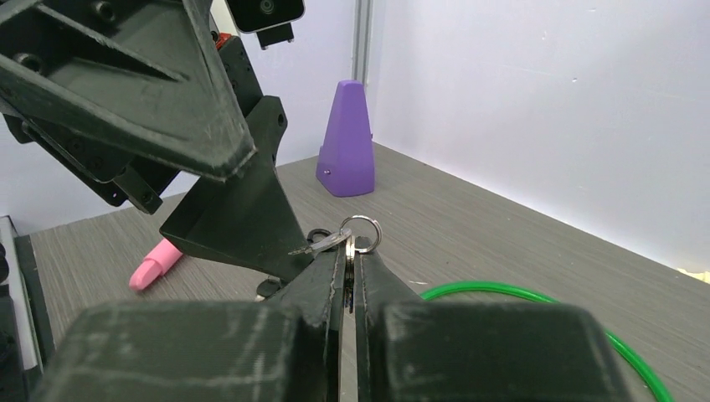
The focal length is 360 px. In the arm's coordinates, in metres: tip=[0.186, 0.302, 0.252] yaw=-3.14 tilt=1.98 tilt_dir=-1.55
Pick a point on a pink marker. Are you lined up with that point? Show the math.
Pink marker: at (161, 259)
Where the gripper would land if lowered straight down: below the picture
Gap right in the picture: about -0.238 m
Gap up in the picture: about 0.247 m
Picture right, in the arm's axes = (cos(yaw), sin(yaw)) = (cos(-3.14), sin(-3.14)) = (-1.000, -0.002)
Picture up, in the arm's axes = (-sin(yaw), cos(yaw)) = (0.002, -1.000)
Move = gap right * picture right + gap up * picture up = -0.238 * (-1.000, -0.002) + 0.247 * (0.002, -1.000) = (0.238, -0.247) m
Goal = tip + move = (0.186, 0.302) + (0.238, -0.247) = (0.424, 0.055) m
Length of the move = sqrt(0.238^2 + (-0.247)^2) = 0.343 m
Lined up (within 0.02 m)? 0.343 >= 0.02, so no
